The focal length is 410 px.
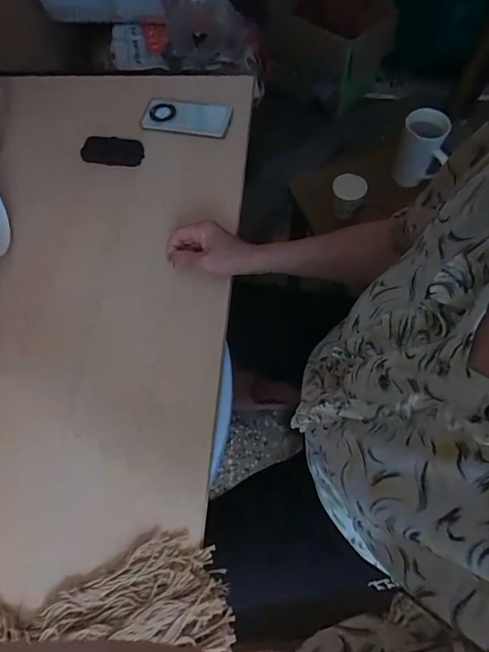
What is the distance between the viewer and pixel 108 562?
0.478 meters

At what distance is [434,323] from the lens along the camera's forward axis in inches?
11.79

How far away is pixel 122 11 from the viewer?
1270 millimetres

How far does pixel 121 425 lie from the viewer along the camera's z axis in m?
0.544

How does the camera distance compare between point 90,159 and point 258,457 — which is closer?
point 90,159

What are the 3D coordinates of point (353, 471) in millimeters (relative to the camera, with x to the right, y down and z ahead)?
(85, 113, 320)

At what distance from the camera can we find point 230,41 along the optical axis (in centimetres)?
107.6

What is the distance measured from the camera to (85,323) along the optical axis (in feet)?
1.681

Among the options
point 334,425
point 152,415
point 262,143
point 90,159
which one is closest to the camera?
point 334,425

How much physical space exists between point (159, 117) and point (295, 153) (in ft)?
3.931

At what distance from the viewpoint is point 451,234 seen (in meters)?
0.310

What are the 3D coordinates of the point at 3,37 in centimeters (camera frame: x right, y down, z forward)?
(-69.5, -83.3, 118.5)

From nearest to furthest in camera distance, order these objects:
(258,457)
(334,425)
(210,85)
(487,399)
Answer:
(487,399)
(334,425)
(210,85)
(258,457)

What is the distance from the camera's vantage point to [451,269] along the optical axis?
0.281m

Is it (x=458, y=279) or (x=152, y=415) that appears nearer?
(x=458, y=279)

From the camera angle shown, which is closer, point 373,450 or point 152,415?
point 373,450

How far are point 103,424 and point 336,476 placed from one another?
32.4 cm

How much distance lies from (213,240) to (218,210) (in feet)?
1.158

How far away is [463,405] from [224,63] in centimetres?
123.8

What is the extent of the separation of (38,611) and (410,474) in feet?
1.465

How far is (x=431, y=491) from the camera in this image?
0.818 feet

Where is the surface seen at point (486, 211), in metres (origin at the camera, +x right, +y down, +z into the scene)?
(0.173, -0.082, 0.294)

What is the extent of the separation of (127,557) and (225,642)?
140 millimetres
